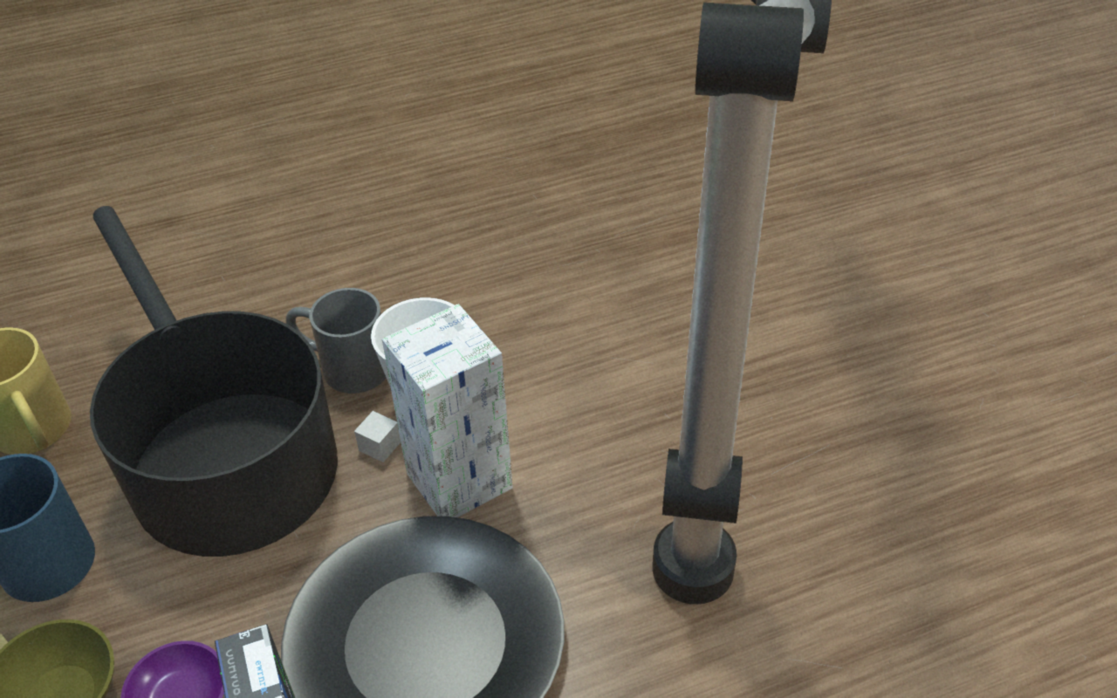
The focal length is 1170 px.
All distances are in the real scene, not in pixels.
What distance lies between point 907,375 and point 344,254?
2.057ft

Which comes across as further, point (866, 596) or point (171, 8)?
point (171, 8)

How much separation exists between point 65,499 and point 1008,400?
0.880 m

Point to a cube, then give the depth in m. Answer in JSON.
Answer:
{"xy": [377, 436], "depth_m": 1.105}

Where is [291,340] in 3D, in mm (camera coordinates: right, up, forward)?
(-250, 8, 1098)

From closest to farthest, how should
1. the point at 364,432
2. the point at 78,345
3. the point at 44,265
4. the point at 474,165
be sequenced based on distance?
the point at 364,432 < the point at 78,345 < the point at 44,265 < the point at 474,165

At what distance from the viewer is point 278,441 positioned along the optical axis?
3.726 ft

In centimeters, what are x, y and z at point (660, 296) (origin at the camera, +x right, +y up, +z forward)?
(11.0, 5.7, 127.1)

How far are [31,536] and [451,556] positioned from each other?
0.347 metres

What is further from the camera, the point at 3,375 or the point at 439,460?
the point at 3,375

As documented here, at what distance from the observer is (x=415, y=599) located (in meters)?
1.010

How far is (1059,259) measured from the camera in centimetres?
129.8

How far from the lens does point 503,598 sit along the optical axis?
3.299 ft

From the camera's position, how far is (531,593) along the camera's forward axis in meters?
1.001

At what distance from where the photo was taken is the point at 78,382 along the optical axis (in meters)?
1.201

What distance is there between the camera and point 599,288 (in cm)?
128.2

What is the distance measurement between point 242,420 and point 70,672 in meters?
0.285

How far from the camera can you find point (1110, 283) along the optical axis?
1.269 m

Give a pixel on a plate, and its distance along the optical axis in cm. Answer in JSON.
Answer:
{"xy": [425, 616], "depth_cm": 99.9}
